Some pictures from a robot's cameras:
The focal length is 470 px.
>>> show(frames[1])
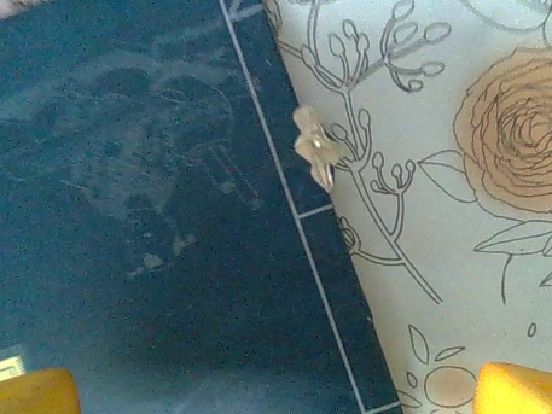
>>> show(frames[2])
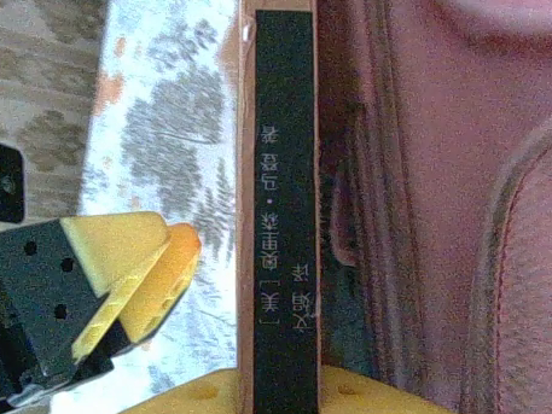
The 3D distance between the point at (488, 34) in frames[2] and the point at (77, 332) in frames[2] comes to 16 cm.
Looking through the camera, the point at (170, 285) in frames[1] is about 12 cm away.
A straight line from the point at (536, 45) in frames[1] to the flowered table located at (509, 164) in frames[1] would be 3 cm long.
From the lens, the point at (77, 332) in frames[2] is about 17 cm away.
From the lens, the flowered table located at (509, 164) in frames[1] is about 11 cm away.
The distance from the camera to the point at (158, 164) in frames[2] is 35 cm.
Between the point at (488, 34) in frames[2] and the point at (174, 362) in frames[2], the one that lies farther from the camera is the point at (174, 362) in frames[2].
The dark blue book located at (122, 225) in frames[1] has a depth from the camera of 12 cm.
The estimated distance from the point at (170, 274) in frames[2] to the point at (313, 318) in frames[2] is 17 cm.
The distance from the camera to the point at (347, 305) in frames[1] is 11 cm.
